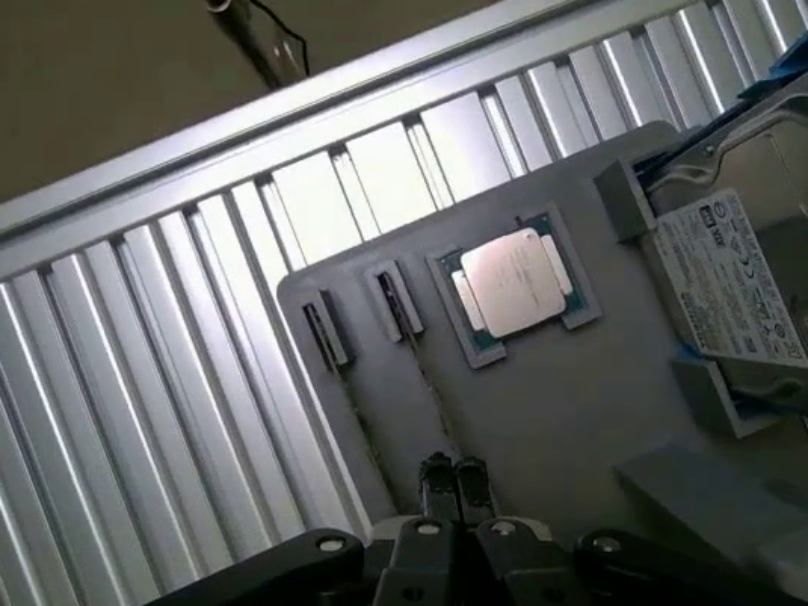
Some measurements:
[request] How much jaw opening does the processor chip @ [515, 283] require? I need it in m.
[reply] 0.048m, roughly.
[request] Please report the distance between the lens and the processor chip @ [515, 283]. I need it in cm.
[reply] It's roughly 26.9cm from the lens.
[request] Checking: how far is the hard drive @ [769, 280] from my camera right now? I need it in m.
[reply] Roughly 0.185m from the viewpoint.
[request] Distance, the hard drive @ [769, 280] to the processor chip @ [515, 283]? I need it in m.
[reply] About 0.106m, straight-line.
